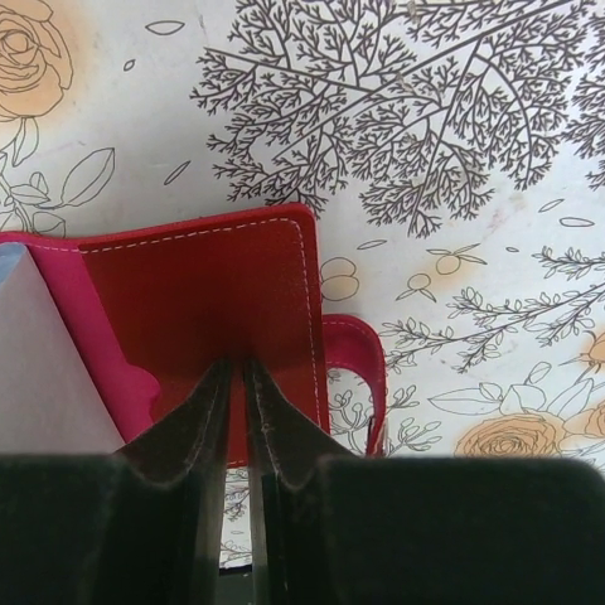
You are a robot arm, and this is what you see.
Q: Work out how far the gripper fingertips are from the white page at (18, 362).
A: About 6.1 cm from the white page at (18, 362).
